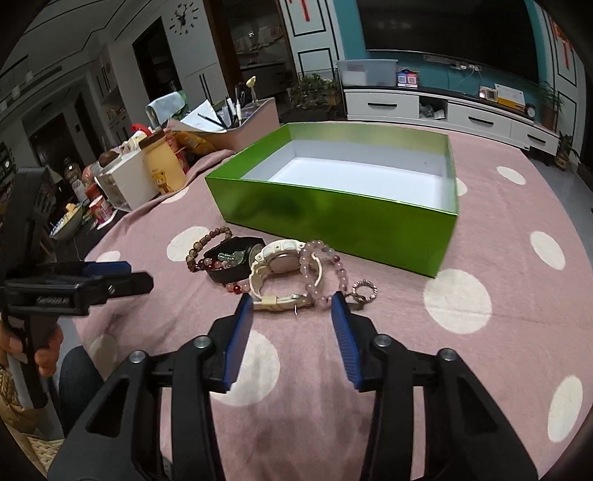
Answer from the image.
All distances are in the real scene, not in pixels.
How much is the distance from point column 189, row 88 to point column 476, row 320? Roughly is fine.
342 cm.

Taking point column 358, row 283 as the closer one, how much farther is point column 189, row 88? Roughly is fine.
215 cm.

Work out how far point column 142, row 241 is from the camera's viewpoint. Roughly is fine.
33 cm.

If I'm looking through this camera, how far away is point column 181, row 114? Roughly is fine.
60 cm.

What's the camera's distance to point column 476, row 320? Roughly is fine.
14 cm.

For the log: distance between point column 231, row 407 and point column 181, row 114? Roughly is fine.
78 cm.

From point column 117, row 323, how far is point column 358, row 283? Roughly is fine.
29 cm.

